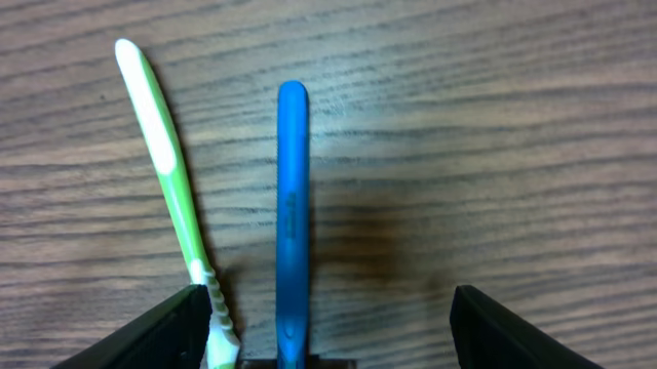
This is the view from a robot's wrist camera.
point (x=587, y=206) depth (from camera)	12 cm
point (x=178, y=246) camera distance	12 cm
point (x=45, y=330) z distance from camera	12 cm
